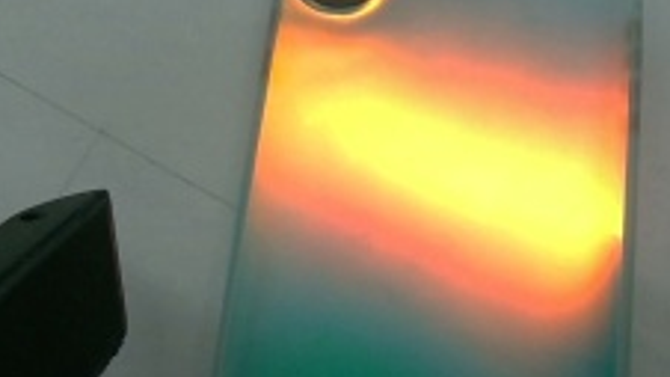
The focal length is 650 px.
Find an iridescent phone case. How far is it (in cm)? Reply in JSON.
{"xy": [419, 372], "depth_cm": 12.4}
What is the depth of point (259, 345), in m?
0.127
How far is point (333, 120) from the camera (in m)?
0.133
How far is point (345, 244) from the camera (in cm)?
12.9
